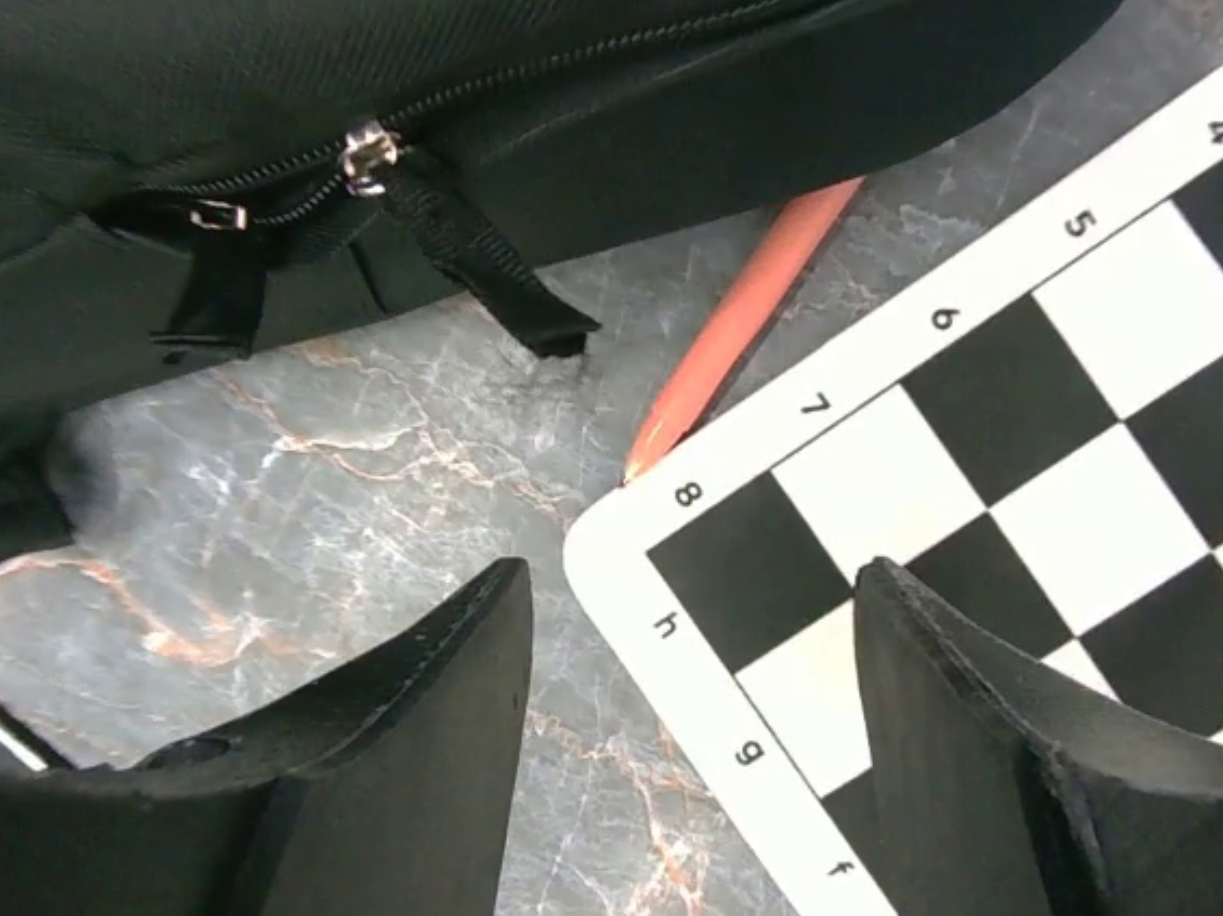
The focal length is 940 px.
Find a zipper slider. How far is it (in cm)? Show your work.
Pixel: (373, 144)
Endpoints: (353, 194), (382, 127)
Apparent size = sqrt((382 - 353)^2 + (194 - 127)^2) = 73 px
Real size: about 1.0 cm
Depth = focal length * real size / apparent size = 940 * 1.0 / 73 = 12.9 cm
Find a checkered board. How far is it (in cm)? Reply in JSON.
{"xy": [1221, 429], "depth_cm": 21.5}
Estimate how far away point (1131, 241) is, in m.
0.215
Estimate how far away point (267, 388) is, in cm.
24.1
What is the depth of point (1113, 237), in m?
0.216
